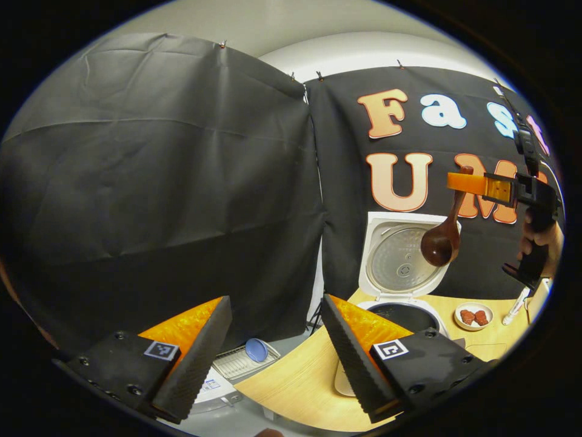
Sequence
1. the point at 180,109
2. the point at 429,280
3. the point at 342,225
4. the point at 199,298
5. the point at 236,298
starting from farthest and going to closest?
the point at 342,225 > the point at 236,298 > the point at 199,298 > the point at 180,109 > the point at 429,280

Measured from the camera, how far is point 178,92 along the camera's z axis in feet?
1.33

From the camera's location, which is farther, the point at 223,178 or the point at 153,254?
the point at 223,178

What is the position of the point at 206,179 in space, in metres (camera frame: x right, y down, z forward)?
(-0.255, -0.136, 0.539)

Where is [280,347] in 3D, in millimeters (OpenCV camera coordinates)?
(-60, 1163, 1224)

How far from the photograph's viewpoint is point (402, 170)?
2.611ft

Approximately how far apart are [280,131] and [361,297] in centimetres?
90.5

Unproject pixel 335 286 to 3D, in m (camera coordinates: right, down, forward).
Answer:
(0.291, 0.491, 1.146)

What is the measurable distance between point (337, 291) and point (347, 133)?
1.09m

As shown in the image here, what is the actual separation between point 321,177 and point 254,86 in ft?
2.22

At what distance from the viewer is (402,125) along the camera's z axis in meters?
0.75

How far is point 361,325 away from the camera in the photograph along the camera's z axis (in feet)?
0.32

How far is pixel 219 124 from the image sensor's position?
1.843ft

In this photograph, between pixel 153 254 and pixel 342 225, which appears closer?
pixel 153 254

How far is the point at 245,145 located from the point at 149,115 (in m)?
0.38

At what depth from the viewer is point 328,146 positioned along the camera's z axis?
41.06 inches

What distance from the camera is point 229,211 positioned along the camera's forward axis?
61.6 cm

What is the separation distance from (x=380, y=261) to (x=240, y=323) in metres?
0.75

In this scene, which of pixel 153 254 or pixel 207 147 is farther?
pixel 207 147

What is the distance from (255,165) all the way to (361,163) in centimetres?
57.7

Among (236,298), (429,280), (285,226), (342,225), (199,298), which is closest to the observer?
(429,280)

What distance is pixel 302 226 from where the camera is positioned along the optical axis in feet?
3.21

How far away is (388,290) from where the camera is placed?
0.45 m
